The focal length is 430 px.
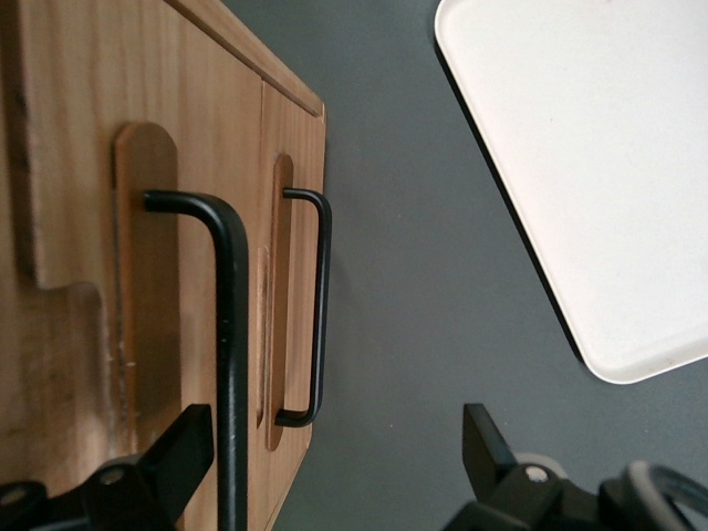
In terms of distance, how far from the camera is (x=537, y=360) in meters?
0.407

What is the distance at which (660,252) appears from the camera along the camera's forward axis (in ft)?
1.225

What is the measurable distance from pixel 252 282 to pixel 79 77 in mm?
144

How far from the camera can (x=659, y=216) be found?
1.209 feet

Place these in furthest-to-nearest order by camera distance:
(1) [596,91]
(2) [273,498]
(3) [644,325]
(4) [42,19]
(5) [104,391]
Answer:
(3) [644,325], (1) [596,91], (2) [273,498], (5) [104,391], (4) [42,19]

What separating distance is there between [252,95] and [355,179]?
0.187 metres

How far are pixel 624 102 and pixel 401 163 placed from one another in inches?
7.66

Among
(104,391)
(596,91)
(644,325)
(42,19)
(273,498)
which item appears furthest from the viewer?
(644,325)

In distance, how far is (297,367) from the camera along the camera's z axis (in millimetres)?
355

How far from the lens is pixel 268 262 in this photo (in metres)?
0.268

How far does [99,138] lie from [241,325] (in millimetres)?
69

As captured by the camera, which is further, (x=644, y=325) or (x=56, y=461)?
(x=644, y=325)

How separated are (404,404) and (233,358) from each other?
328 millimetres

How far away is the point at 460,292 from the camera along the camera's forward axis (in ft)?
1.335

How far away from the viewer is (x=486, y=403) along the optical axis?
0.422m

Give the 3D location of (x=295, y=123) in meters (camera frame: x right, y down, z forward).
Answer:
(-0.045, -0.101, 0.300)

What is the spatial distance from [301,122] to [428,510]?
40.9 cm

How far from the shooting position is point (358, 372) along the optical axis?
0.437m

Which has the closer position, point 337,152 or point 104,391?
point 104,391

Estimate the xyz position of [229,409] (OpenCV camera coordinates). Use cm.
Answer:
(-4.3, 4.8, 14.1)

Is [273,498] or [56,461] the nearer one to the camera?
[56,461]

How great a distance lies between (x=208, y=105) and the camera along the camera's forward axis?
0.583ft

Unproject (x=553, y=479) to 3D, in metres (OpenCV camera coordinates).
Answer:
(0.043, 0.047, 0.093)
